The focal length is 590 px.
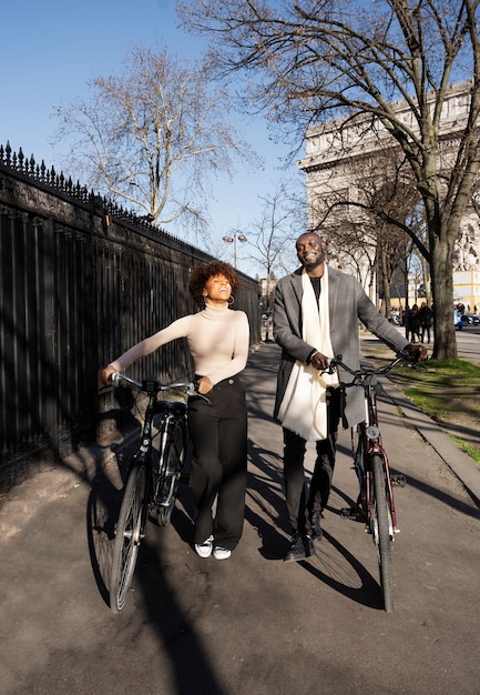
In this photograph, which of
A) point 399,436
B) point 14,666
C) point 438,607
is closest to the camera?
point 14,666

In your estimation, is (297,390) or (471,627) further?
(297,390)

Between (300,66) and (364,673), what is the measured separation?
14.1 m

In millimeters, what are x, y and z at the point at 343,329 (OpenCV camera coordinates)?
(662, -117, 3799)

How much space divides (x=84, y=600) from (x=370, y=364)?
1428cm

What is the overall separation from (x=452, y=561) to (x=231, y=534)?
55.7 inches

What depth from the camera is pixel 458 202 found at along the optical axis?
49.5 ft

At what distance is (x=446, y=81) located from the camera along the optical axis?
49.0 ft

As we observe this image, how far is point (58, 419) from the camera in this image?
18.1 feet

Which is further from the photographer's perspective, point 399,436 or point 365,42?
point 365,42

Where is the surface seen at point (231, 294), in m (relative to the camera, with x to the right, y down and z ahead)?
(-0.06, -0.34, 3.84)

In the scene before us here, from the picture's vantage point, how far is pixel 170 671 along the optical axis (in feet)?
8.43

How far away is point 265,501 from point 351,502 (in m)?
0.72

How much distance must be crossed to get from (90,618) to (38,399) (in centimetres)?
251

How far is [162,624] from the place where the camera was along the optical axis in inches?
117

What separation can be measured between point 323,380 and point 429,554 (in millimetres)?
1337

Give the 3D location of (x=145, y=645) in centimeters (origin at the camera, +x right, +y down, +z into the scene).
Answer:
(-44, 139, 277)

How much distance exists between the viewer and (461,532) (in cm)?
425

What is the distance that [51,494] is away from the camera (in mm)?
4754

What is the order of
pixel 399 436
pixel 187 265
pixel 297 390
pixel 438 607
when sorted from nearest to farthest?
pixel 438 607 < pixel 297 390 < pixel 399 436 < pixel 187 265

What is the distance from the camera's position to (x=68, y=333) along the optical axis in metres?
5.79

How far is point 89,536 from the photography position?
4.08 metres
